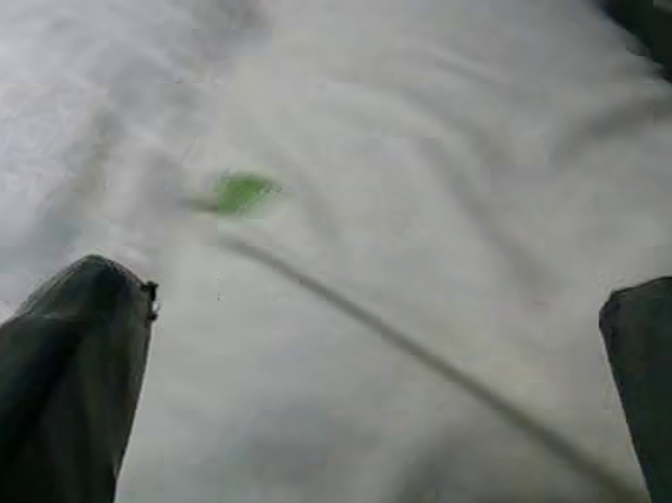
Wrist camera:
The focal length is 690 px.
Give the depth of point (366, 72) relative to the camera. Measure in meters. Its depth is about 0.404m.
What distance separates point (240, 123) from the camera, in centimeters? 41.0cm from the camera.
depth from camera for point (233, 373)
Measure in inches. I'd say 12.2in.
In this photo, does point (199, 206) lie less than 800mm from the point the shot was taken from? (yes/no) yes
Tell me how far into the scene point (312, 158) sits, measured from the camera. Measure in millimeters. It's about 362mm away.
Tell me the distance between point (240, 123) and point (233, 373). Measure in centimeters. They're about 16.5cm apart.
